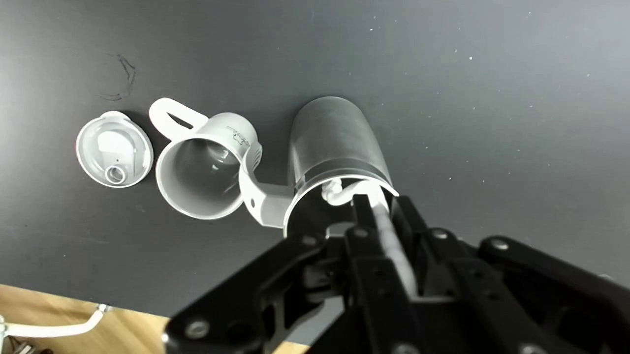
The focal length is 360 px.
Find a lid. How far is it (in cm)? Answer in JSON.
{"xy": [114, 149], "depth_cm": 43.6}
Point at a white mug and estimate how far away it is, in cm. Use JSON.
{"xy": [200, 160], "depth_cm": 39.1}
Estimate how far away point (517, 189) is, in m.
0.486
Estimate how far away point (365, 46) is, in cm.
41.0
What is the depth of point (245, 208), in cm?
48.8
